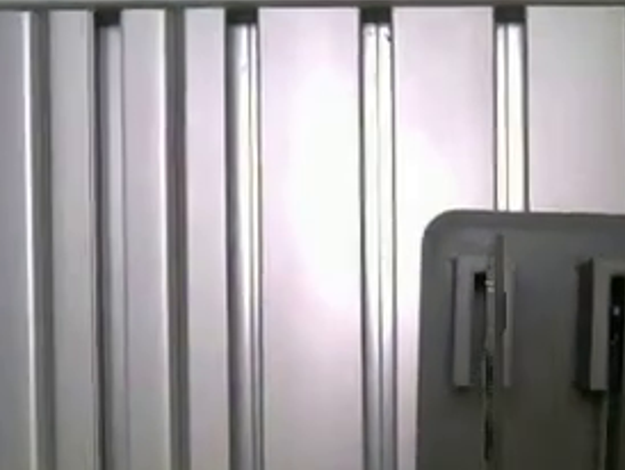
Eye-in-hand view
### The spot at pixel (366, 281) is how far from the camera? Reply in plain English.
The spot at pixel (366, 281) sits about 10.5 inches away.

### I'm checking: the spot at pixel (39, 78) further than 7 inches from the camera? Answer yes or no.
yes

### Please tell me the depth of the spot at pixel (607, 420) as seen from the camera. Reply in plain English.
Approximately 9.5 inches.

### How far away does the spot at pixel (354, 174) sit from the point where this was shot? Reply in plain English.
10.7 inches.

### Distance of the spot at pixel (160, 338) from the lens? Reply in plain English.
About 10.7 inches.

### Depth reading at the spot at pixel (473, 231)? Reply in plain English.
10.2 inches, roughly.

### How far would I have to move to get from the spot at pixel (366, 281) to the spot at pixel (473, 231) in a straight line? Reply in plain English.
Just about 1.4 inches.

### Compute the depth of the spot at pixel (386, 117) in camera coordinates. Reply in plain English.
Looks like 10.8 inches.

